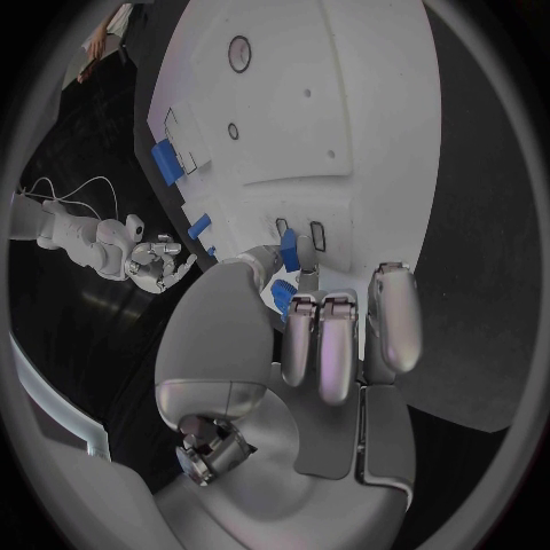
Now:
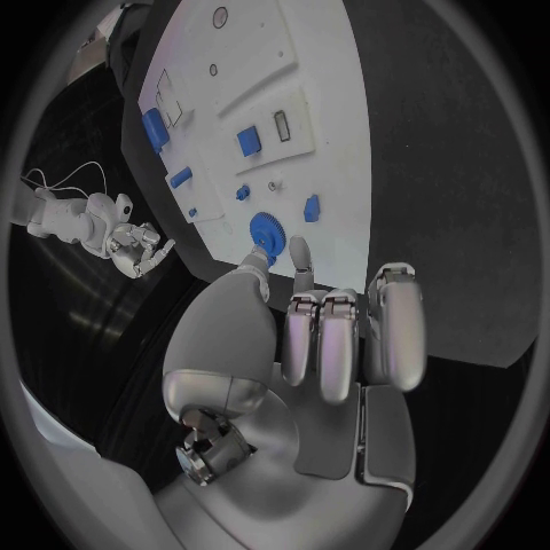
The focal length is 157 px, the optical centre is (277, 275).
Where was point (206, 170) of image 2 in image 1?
[227, 222]
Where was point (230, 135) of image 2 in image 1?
[256, 212]
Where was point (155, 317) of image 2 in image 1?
[168, 308]
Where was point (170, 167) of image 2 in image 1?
[187, 198]
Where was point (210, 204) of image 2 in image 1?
[231, 252]
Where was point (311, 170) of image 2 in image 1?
[342, 278]
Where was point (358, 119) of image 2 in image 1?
[405, 261]
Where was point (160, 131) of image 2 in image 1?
[173, 166]
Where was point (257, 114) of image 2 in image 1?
[290, 209]
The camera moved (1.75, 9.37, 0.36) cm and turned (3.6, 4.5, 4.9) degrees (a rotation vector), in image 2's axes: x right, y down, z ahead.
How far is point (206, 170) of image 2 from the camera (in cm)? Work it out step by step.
Same point in image 1: (227, 222)
Lens distortion: too large to triangulate
Depth ≈ 21.5 cm
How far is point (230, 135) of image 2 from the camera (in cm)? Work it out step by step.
Same point in image 1: (256, 212)
Lens distortion: too large to triangulate
Depth ≈ 15.3 cm
